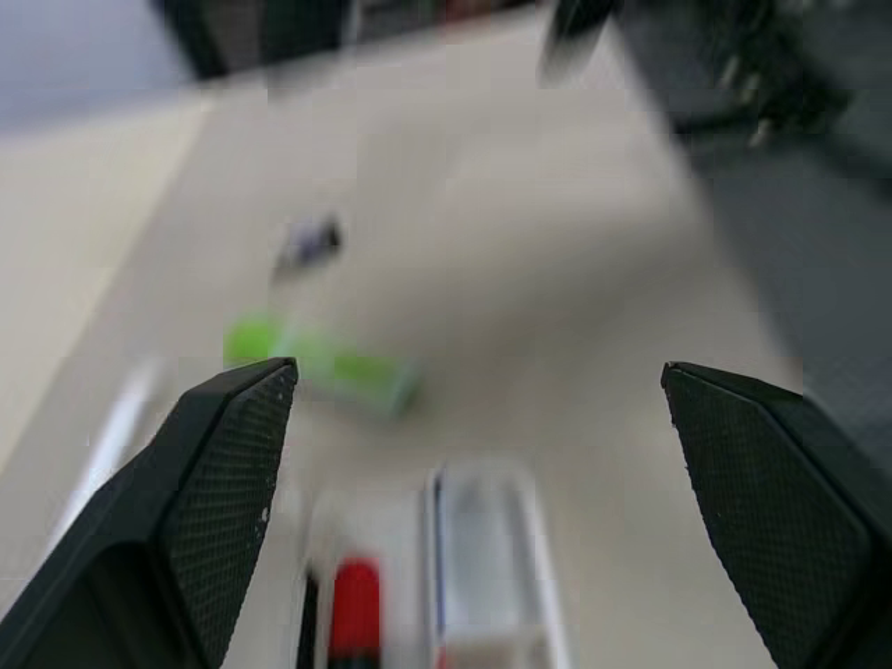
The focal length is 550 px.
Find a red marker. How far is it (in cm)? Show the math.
Location: (354, 637)
Edges: (332, 613), (379, 613)
Apparent size = 379 - 332 = 47 px
True size ≈ 1.8 cm
Distance from the camera = focal length · true size / apparent size = 550 · 1.8 / 47 = 21.1 cm
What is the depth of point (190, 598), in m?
0.061
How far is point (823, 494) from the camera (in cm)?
6.1
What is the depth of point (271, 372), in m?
0.092
